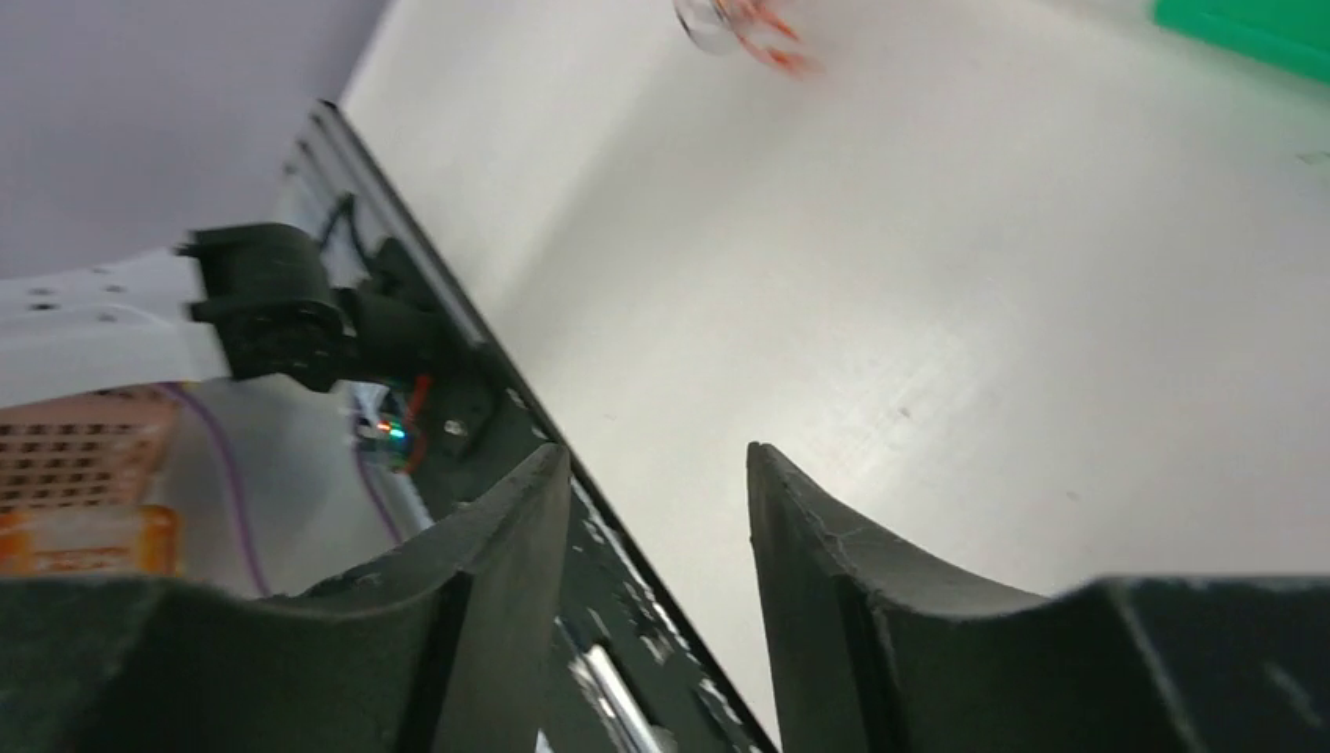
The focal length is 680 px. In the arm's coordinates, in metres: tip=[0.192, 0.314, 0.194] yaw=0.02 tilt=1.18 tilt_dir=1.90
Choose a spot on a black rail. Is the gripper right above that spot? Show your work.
Black rail: pixel (471, 392)
Spot straight below the gripper: (904, 481)
Error right in the image ≈ -0.275 m
Error up in the image ≈ 0.065 m
Image right, in the arm's axes = (cos(yaw), sin(yaw)) = (cos(0.02), sin(0.02)) = (1.000, 0.020)
Image up, in the arm's axes = (-sin(yaw), cos(yaw)) = (-0.020, 1.000)
Move = error right · image right + error up · image up = -0.275 · (1.000, 0.020) + 0.065 · (-0.020, 1.000) = (-0.276, 0.060) m
New position = tip + move = (0.192, 0.314) + (-0.276, 0.060) = (-0.084, 0.374) m
Distance to move = √((-0.276)² + 0.060²) = 0.282 m
Lined up (within 0.02 m)? 0.282 ≥ 0.02, so no
